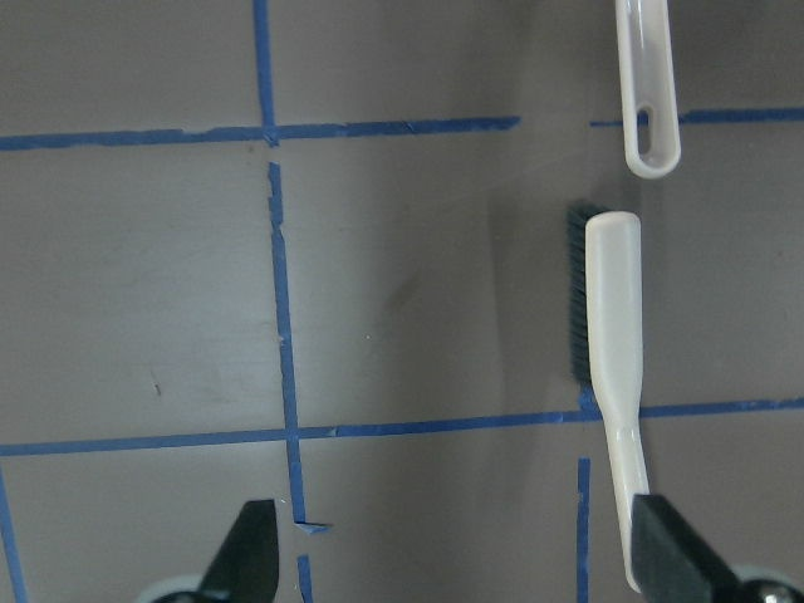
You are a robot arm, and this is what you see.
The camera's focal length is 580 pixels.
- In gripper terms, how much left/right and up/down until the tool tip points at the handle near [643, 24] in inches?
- Right: 5.1 inches / up: 8.0 inches.
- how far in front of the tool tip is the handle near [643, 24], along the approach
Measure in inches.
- 8.5 inches.
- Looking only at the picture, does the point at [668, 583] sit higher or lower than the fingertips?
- Lower.
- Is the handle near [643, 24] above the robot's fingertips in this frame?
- Yes.
